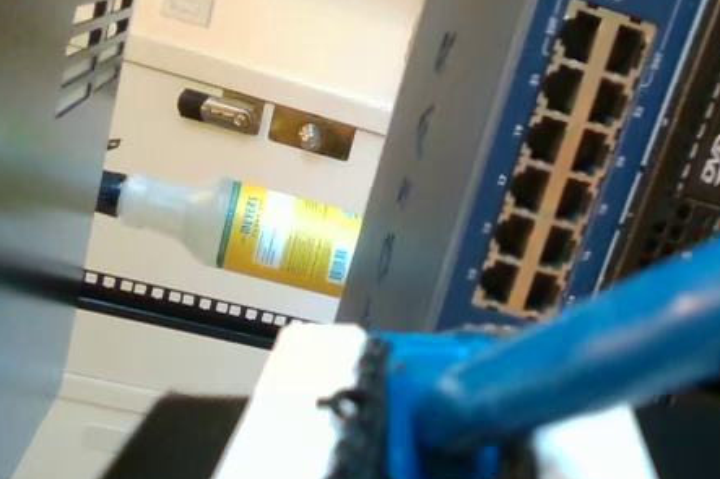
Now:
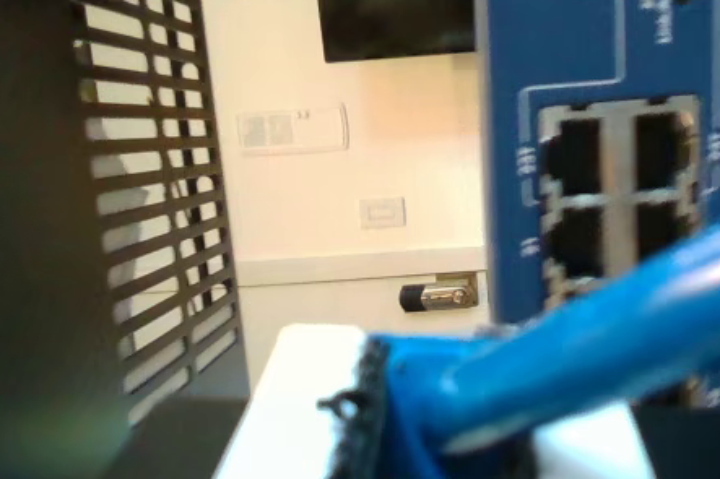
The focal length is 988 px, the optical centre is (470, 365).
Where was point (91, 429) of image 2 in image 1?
[29, 109]
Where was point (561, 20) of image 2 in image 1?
out of view
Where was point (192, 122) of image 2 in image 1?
out of view
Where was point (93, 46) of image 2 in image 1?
out of view
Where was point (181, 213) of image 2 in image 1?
out of view
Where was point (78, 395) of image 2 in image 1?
[31, 76]
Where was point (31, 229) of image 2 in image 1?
out of view
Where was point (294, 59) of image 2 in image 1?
out of view
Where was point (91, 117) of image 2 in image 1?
out of view
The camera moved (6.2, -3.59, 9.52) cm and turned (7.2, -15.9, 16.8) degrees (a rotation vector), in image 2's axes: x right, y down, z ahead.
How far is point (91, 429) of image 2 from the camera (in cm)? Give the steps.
Match in image 1: (29, 109)
Lens distortion: small
With the camera's turn undone = (29, 109) rotated by (-7.2, 15.9, -16.8) degrees = (299, 339)
Shift in x = 299 - 91 = 208 px
Pixels from centre = 299 - 470 = -171 px
Depth = (focal length * move right - pixels from centre * move ahead) / shift = (988 * 6.2 - (-171) * 9.52) / 208 = (6125.6 - (-1627.92)) / 208 = 7753.52 / 208 = 37.3 cm
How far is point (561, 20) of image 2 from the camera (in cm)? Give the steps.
Match in image 1: out of view, so can't triangulate
Depth by eye: about 16.1 cm
